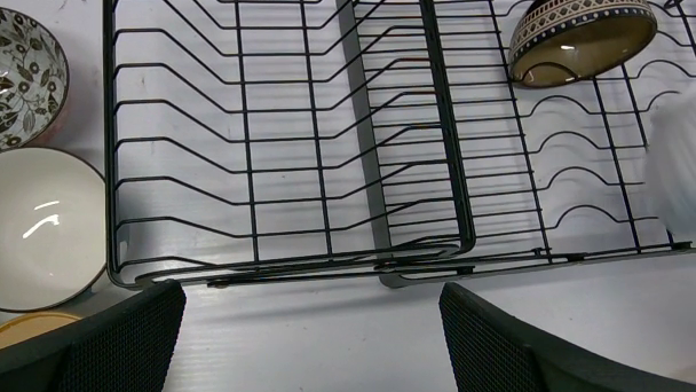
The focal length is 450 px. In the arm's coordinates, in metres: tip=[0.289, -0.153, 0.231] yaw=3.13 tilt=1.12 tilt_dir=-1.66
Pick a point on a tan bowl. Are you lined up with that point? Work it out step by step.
Tan bowl: at (28, 326)
Where the gripper would land if lowered straight down: (275, 321)
Offset right in the picture ≈ -0.167 m
Offset up in the picture ≈ -0.010 m
Picture right, in the arm's axes = (cos(yaw), sin(yaw)) = (cos(3.13), sin(3.13)) = (-1.000, 0.012)
Picture up, in the arm's axes = (-sin(yaw), cos(yaw)) = (-0.012, -1.000)
Move = offset right · picture right + offset up · picture up = -0.167 · (-1.000, 0.012) + (-0.010) · (-0.012, -1.000) = (0.167, 0.008) m
Target = tip + move = (0.289, -0.153) + (0.167, 0.008) = (0.456, -0.145) m
Length of the move = √(0.167² + 0.008²) = 0.167 m
Lined up (within 0.02 m)? 0.167 ≥ 0.02, so no
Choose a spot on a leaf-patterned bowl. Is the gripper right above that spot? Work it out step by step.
Leaf-patterned bowl: at (15, 62)
Where the gripper would land if lowered straight down: (275, 321)
Offset right in the picture ≈ -0.220 m
Offset up in the picture ≈ 0.200 m
Picture right, in the arm's axes = (cos(yaw), sin(yaw)) = (cos(3.13), sin(3.13)) = (-1.000, 0.012)
Picture up, in the arm's axes = (-sin(yaw), cos(yaw)) = (-0.012, -1.000)
Move = offset right · picture right + offset up · picture up = -0.220 · (-1.000, 0.012) + 0.200 · (-0.012, -1.000) = (0.218, -0.203) m
Target = tip + move = (0.289, -0.153) + (0.218, -0.203) = (0.507, -0.356) m
Length of the move = √(0.218² + (-0.203)²) = 0.298 m
Lined up (within 0.02 m)? 0.298 ≥ 0.02, so no
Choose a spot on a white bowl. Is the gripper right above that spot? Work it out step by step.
White bowl: at (33, 200)
Where the gripper would land if lowered straight down: (275, 321)
Offset right in the picture ≈ -0.188 m
Offset up in the picture ≈ 0.085 m
Picture right, in the arm's axes = (cos(yaw), sin(yaw)) = (cos(3.13), sin(3.13)) = (-1.000, 0.012)
Picture up, in the arm's axes = (-sin(yaw), cos(yaw)) = (-0.012, -1.000)
Move = offset right · picture right + offset up · picture up = -0.188 · (-1.000, 0.012) + 0.085 · (-0.012, -1.000) = (0.187, -0.087) m
Target = tip + move = (0.289, -0.153) + (0.187, -0.087) = (0.476, -0.240) m
Length of the move = √(0.187² + (-0.087)²) = 0.206 m
Lined up (within 0.02 m)? 0.206 ≥ 0.02, so no
